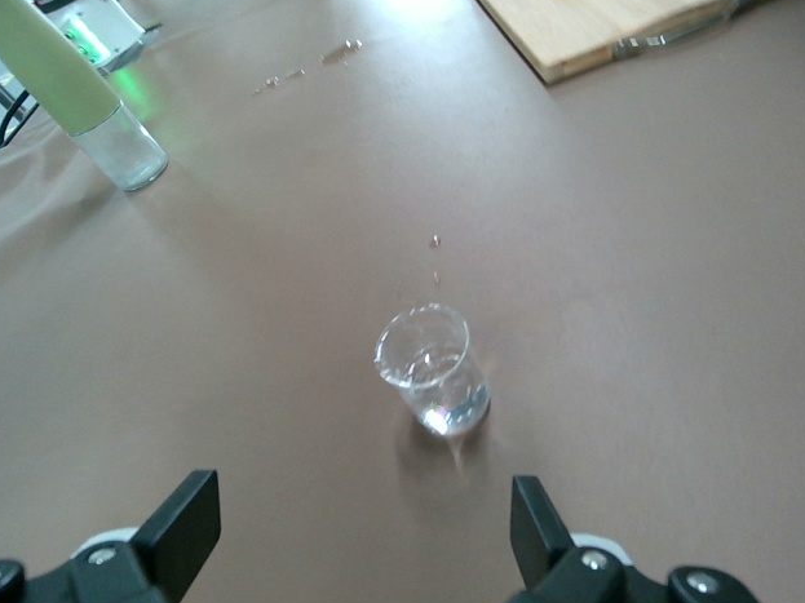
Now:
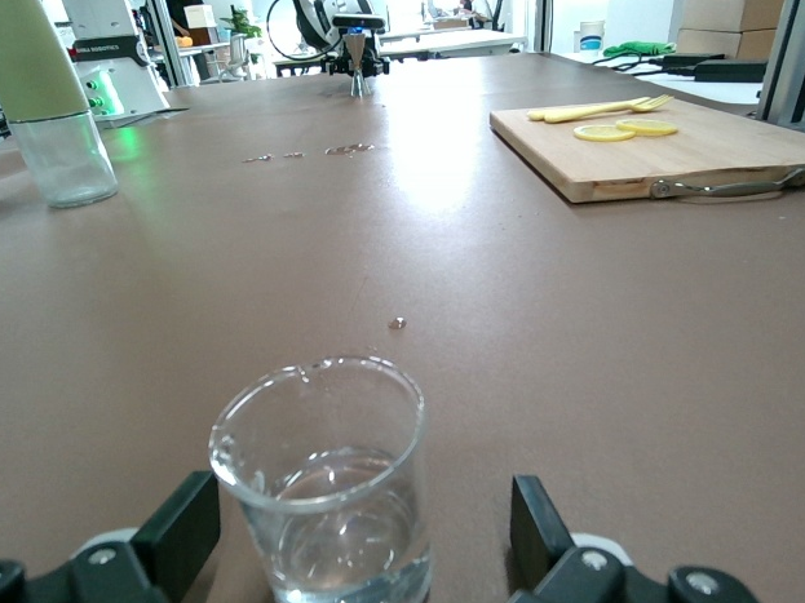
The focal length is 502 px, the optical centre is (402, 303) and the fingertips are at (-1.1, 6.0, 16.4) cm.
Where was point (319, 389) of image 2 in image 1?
[412, 324]
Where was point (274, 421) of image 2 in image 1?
[396, 343]
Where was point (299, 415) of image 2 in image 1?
[406, 337]
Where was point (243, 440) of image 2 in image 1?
[386, 357]
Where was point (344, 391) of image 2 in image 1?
[424, 323]
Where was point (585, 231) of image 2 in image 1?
[561, 115]
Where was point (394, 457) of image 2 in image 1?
[459, 352]
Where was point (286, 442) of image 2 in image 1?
[404, 351]
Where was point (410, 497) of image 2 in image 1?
[471, 364]
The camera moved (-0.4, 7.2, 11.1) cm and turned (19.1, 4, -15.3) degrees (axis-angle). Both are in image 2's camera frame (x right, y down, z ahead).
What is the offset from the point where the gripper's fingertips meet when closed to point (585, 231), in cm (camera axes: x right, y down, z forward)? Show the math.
In image 1: (561, 115)
Lens distortion: small
With the camera's turn undone = (561, 115) rotated by (-19.1, -4, 15.3) degrees = (536, 330)
Parallax in y = 330 - 231 = 99 px
Pixels from centre = 330 - 303 = 27 px
Depth = (focal length × move down - pixels from centre × move ahead) / parallax = (502 × 7.2 - 27 × 11.1) / 99 = (3614.4 - 299.7) / 99 = 3314.7 / 99 = 33.5 cm
Right of the camera = (x - centre x) × depth / focal length = (585 - 402) × 33.5 / 502 = 12.2 cm
Down from the camera = (y - centre y) × depth / focal length = (231 - 303) × 33.5 / 502 = -4.8 cm
Offset = (right, down, depth) - fingertips = (12.2, -4.8, 33.5) - (-1.1, 6.0, 16.4) = (13.3, -10.8, 17.1) cm
Would the fingertips close on that exact spot? no
